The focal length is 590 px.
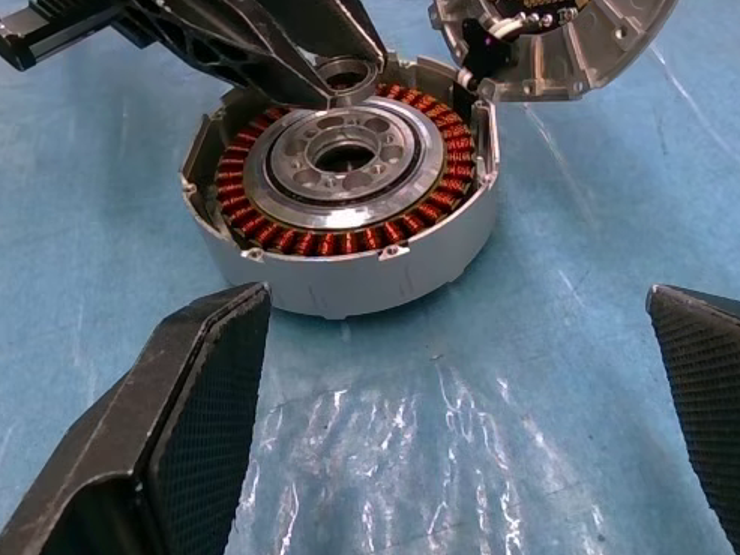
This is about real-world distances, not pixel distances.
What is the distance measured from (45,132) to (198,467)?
23.0 cm

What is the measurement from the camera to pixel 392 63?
19.6 centimetres

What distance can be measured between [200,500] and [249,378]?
21 millimetres

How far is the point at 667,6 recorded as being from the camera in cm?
12.7

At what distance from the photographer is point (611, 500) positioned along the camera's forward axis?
0.448 feet

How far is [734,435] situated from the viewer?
7.8 centimetres

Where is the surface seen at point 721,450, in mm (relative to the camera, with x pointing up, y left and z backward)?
(-24, -49, -82)

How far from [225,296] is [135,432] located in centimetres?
3.0

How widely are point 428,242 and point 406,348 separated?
3.5 centimetres

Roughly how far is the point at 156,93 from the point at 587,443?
22.0 cm

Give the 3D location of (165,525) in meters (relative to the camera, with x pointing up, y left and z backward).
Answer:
(-0.026, 0.021, -0.063)

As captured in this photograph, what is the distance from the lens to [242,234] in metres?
0.163

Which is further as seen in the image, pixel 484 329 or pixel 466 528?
pixel 484 329

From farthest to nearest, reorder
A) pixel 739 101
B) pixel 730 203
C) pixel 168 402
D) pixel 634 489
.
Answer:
pixel 739 101 → pixel 730 203 → pixel 634 489 → pixel 168 402

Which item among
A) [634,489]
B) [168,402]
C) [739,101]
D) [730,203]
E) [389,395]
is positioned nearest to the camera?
[168,402]

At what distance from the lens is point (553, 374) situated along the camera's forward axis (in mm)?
157

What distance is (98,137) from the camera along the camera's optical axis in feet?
0.800

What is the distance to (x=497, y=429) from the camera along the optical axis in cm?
15.0

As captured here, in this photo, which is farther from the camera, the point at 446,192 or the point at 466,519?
the point at 446,192

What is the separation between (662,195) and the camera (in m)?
0.188

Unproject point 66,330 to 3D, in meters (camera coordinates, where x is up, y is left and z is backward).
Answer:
(-0.017, 0.093, -0.187)

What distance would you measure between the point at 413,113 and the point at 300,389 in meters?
0.090

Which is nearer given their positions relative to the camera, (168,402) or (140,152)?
(168,402)
